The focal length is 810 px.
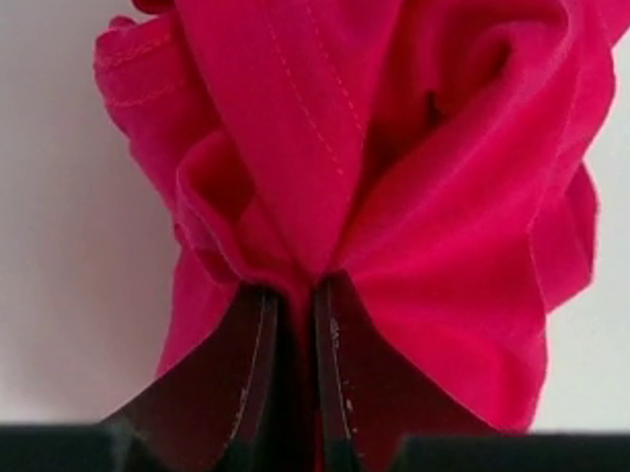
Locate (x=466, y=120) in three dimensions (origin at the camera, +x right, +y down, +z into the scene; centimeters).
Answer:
(2.6, -2.0, 13.5)

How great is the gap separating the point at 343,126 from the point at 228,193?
2.2 cm

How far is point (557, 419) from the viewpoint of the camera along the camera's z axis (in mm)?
327

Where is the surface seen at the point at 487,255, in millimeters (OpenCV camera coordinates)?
(31, 3, 147)

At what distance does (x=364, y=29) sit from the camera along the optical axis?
13.1cm

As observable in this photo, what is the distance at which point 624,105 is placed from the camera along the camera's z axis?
1.037ft

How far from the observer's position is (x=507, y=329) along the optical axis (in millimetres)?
150

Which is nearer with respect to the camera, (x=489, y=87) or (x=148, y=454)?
(x=148, y=454)

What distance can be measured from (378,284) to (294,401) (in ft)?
0.10

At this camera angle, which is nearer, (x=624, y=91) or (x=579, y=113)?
(x=579, y=113)

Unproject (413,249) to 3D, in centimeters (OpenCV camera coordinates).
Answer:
(1.7, 0.2, 13.6)

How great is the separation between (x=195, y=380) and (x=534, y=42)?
8.5 cm

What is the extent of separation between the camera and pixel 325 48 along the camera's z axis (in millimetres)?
131

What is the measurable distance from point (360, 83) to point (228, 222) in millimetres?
31

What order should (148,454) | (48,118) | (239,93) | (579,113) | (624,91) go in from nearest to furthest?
(148,454) → (239,93) → (579,113) → (48,118) → (624,91)

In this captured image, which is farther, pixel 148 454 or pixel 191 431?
pixel 191 431

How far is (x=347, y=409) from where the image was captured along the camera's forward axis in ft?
0.27

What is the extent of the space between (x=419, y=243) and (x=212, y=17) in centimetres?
5.2

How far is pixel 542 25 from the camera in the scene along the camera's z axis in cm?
14.0

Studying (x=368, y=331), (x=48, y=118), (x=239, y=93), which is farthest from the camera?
(x=48, y=118)

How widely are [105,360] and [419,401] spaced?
0.18 meters

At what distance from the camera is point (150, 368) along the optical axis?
25.2 cm

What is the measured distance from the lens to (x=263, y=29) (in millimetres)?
133
